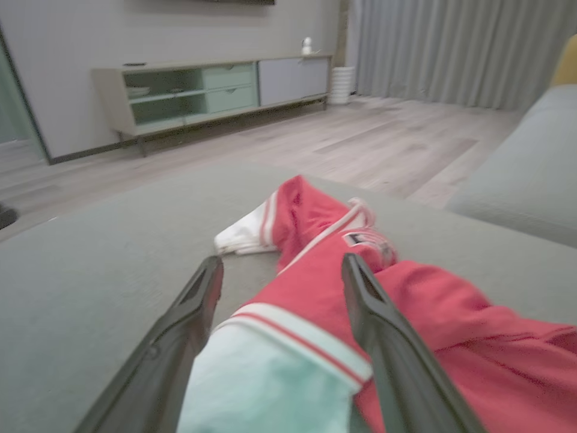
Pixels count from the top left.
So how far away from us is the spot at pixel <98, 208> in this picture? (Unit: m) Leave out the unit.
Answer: 0.43
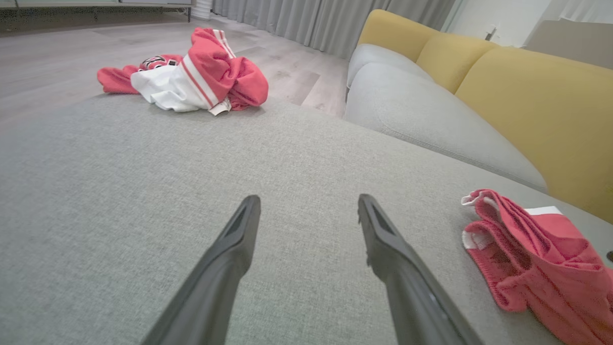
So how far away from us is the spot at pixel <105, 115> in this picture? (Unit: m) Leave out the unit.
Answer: 0.28
